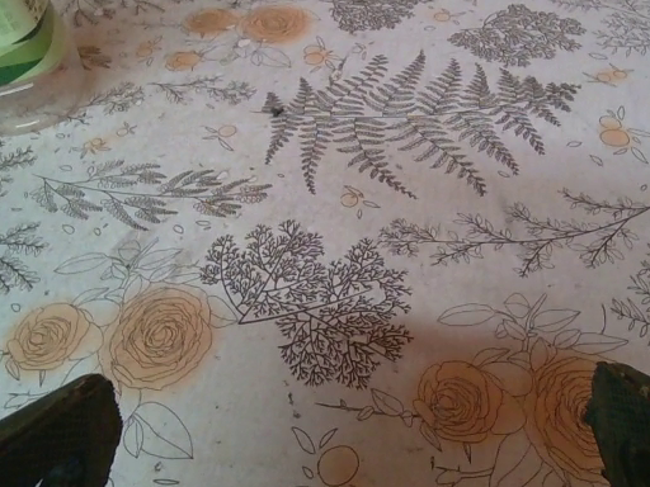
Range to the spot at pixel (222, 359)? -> Approx. 0.173 meters
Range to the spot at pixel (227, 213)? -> Approx. 0.208 meters
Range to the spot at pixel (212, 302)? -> Approx. 0.185 meters
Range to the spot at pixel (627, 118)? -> Approx. 0.222 meters
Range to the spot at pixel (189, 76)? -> Approx. 0.262 meters
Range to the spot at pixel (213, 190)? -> Approx. 0.216 meters
